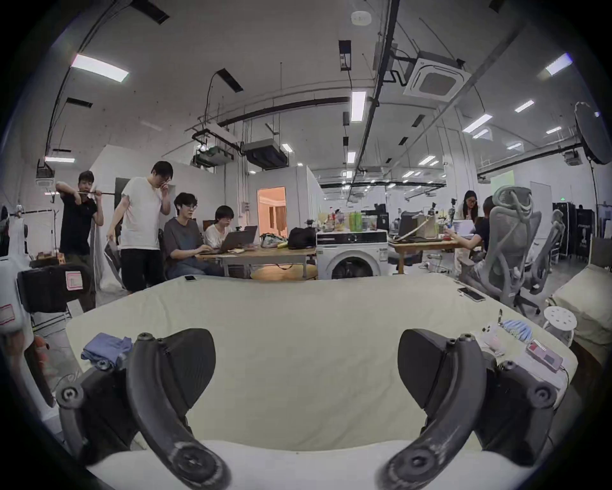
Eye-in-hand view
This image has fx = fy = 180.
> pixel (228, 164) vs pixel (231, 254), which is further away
Pixel (228, 164)
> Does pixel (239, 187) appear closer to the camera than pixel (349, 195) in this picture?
Yes
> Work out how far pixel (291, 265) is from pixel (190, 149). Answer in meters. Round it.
Roughly 5.9 m
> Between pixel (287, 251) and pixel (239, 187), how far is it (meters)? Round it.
Roughly 5.6 m
